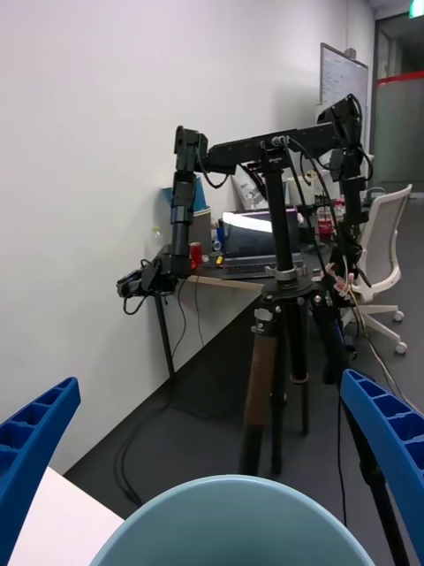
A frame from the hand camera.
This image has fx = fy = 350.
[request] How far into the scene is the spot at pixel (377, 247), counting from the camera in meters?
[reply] 1.99 m.
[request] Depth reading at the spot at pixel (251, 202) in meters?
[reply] 2.30 m.
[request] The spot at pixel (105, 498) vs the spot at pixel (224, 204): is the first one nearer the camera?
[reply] Yes.
